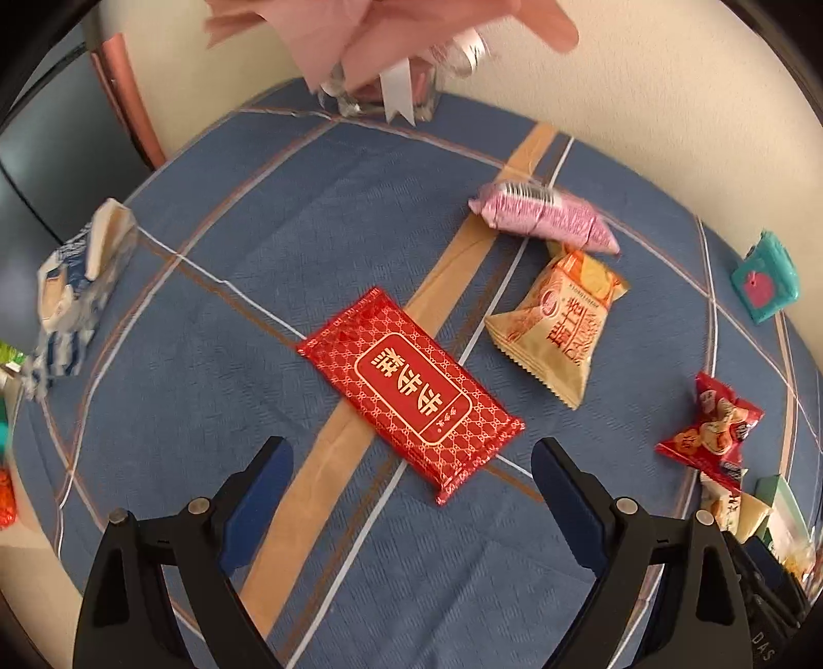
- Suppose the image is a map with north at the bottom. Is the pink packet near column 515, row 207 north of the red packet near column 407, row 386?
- no
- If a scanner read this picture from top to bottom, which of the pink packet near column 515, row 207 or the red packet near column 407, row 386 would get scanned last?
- the red packet
